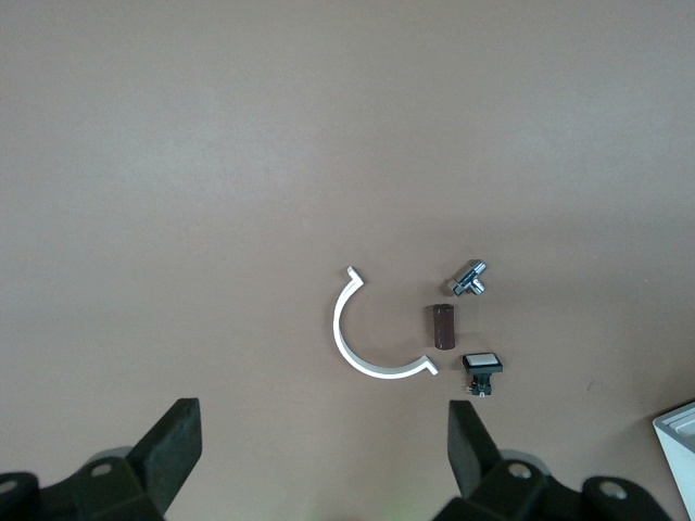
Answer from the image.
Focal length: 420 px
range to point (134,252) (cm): 60
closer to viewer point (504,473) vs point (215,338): point (504,473)
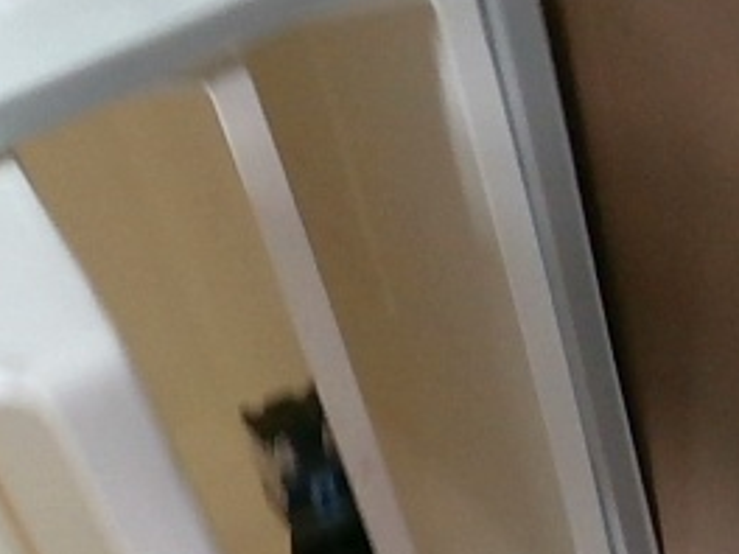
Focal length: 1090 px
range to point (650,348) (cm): 34
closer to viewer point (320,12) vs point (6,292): point (6,292)
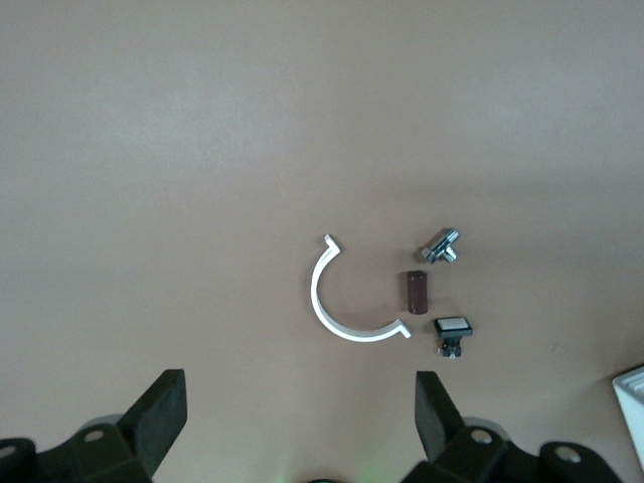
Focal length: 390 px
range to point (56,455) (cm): 11
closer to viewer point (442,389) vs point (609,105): point (442,389)
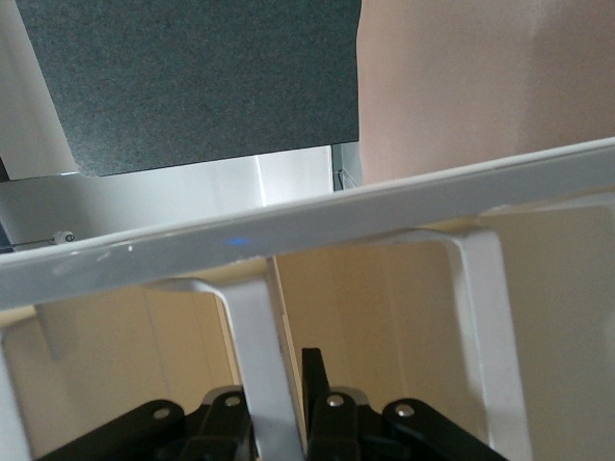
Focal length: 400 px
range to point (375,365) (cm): 22
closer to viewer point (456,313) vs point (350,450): point (350,450)
